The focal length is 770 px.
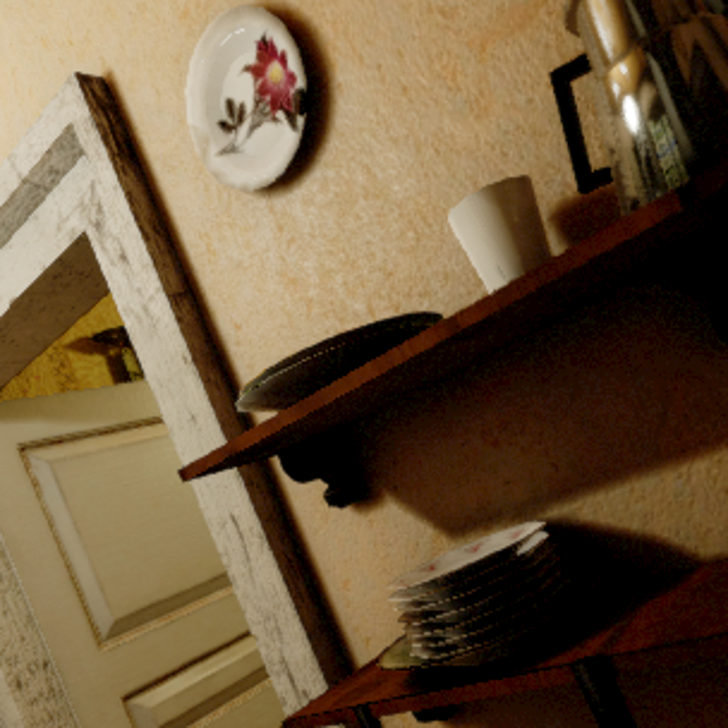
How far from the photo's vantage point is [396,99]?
117 cm

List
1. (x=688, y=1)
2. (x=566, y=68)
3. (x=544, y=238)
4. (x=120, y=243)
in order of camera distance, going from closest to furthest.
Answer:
(x=688, y=1)
(x=566, y=68)
(x=544, y=238)
(x=120, y=243)

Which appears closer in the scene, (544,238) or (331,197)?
(544,238)

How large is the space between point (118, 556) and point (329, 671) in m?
1.42

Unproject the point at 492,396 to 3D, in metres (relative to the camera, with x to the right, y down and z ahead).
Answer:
(0.19, 0.05, 1.12)

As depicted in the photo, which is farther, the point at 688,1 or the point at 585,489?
the point at 585,489

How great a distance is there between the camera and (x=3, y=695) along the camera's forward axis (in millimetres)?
2216

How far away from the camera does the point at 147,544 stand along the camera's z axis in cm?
264

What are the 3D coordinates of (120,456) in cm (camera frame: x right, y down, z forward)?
(-82, 34, 273)

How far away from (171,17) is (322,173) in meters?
0.42

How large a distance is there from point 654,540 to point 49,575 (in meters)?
1.98

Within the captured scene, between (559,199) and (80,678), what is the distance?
2.05m

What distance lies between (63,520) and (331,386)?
1.87 metres

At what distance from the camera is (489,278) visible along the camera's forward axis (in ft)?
3.05

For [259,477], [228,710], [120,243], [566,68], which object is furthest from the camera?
[228,710]

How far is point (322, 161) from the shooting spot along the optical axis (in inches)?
50.0

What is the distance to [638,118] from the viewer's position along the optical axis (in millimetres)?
746

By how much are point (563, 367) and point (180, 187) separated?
0.81m

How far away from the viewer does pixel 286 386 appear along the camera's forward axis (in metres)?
0.99

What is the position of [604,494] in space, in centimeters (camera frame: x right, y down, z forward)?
(34, 18, 102)

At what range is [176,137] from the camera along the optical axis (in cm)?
147

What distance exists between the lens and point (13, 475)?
8.03 ft

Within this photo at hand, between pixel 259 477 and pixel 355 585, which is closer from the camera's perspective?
pixel 355 585
